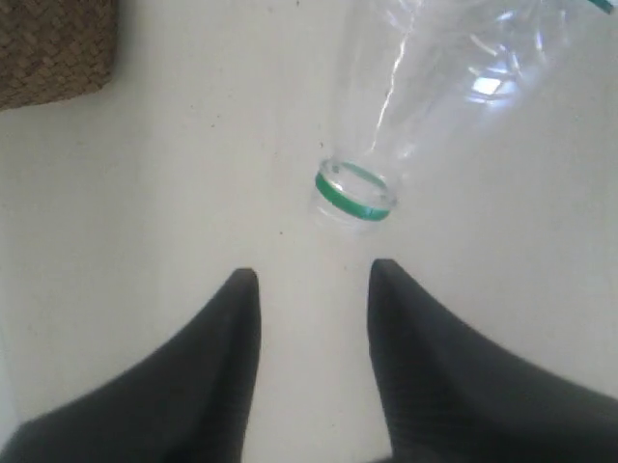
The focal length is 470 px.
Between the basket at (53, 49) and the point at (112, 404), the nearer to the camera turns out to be the point at (112, 404).
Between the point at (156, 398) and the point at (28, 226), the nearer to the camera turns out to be the point at (156, 398).
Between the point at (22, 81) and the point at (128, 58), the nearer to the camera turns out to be the point at (22, 81).
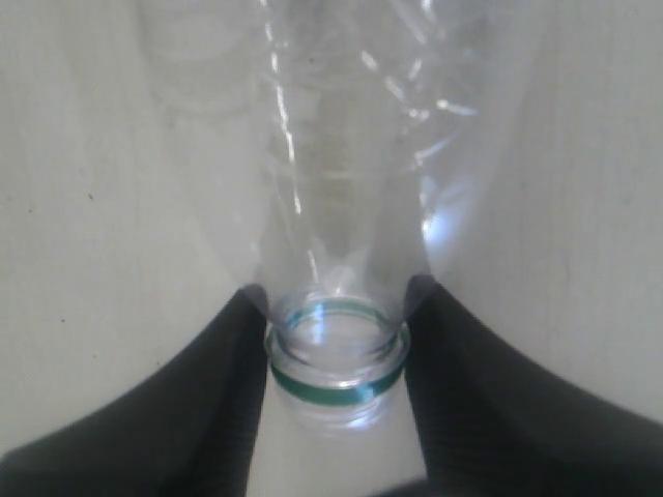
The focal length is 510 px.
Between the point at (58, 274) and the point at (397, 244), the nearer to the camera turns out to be the point at (397, 244).
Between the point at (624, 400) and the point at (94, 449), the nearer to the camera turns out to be the point at (94, 449).
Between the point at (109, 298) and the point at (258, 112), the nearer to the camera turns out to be the point at (258, 112).
